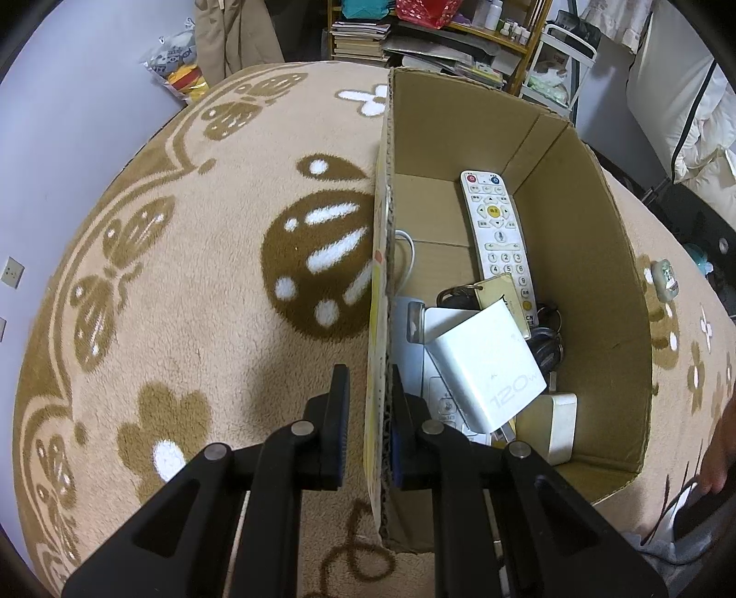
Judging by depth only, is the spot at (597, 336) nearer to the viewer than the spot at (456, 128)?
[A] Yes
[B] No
[A] Yes
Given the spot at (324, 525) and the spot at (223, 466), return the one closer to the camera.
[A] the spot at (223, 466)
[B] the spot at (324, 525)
[A] the spot at (223, 466)
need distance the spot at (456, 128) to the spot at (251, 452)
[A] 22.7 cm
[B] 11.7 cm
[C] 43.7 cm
[A] 22.7 cm
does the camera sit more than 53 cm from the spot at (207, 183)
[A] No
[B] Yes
[A] No
